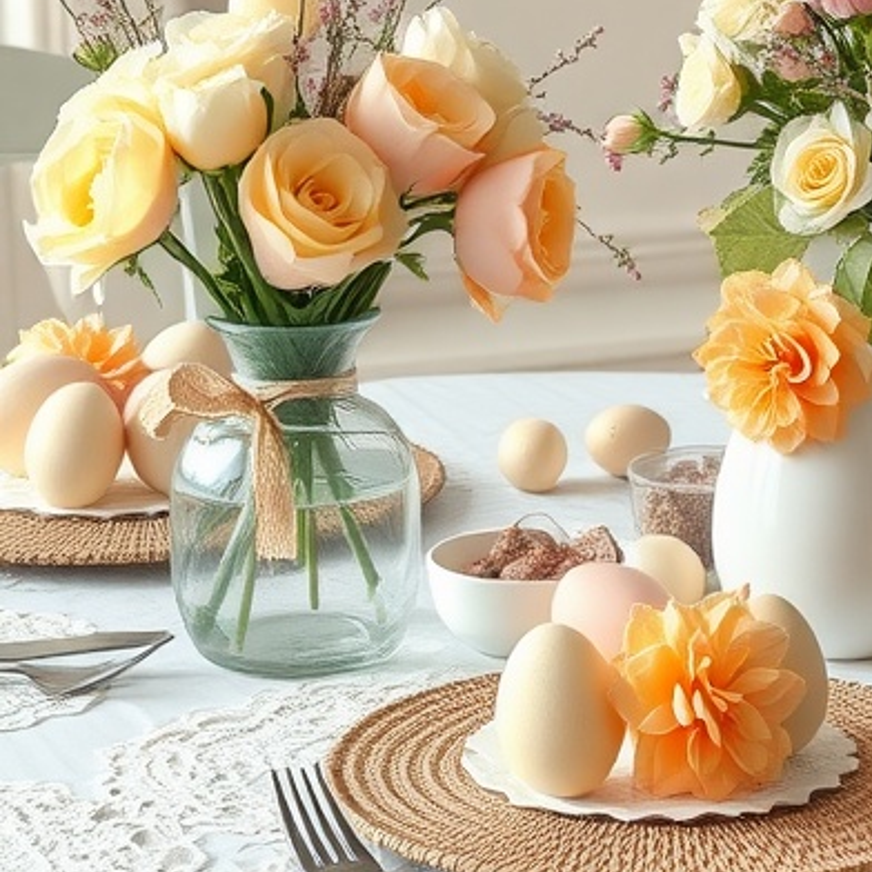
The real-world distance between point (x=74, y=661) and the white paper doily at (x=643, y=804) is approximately 0.44 metres.
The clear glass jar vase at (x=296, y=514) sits 2.08 metres from the camera.
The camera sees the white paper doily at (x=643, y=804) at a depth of 1.87 metres.
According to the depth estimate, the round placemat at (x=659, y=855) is 1.81 metres from the camera.
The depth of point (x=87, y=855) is 1.85 metres.
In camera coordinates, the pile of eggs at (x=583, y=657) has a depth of 1.85 metres.
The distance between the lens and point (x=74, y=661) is 2.14 metres.
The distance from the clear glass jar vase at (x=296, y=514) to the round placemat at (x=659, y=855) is 0.37 metres.
